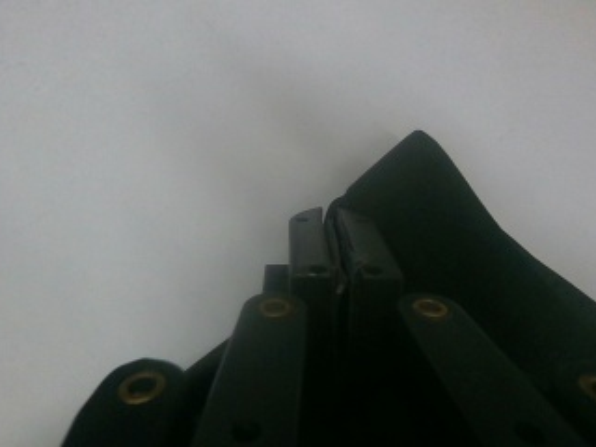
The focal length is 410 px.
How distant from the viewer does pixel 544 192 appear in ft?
0.413

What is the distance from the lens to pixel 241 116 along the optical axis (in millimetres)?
129

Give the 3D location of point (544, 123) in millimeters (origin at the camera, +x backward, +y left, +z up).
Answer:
(-136, -82, 33)

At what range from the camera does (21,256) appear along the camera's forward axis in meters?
0.108

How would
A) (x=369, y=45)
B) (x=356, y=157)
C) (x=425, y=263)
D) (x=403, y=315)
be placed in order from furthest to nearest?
(x=369, y=45) > (x=356, y=157) > (x=425, y=263) > (x=403, y=315)

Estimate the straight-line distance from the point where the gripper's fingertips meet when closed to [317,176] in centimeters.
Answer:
2.2

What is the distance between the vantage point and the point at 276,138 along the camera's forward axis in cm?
12.7

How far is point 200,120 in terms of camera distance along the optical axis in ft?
0.418

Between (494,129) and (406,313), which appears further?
(494,129)

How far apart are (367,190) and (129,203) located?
0.067m

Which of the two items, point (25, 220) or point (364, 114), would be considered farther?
point (364, 114)

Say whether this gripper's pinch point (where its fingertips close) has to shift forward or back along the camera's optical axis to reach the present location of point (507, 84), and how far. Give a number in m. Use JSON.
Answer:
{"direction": "forward", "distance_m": 0.029}

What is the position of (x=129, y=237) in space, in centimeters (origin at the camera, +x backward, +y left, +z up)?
(-11.2, 4.7, -0.4)

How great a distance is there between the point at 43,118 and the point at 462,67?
5.52 inches

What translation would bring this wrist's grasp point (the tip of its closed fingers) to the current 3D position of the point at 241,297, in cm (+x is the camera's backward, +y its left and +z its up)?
(0.6, 2.1, -1.3)

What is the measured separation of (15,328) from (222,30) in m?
0.113

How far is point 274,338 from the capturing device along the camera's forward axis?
66 mm

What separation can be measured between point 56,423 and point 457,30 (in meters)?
0.174

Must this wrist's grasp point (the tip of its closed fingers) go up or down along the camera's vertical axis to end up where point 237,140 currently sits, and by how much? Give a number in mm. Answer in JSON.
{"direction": "up", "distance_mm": 32}

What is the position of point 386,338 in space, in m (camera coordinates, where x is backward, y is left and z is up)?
(-0.077, -0.017, -0.022)

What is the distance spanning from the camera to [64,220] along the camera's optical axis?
4.42 inches

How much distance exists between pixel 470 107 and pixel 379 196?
0.060 metres

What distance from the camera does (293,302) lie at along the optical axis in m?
0.075

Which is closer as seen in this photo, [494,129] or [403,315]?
[403,315]

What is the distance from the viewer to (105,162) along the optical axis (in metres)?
0.120

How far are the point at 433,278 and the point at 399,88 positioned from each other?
0.238 ft

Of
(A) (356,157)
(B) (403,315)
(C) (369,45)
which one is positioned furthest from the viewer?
(C) (369,45)
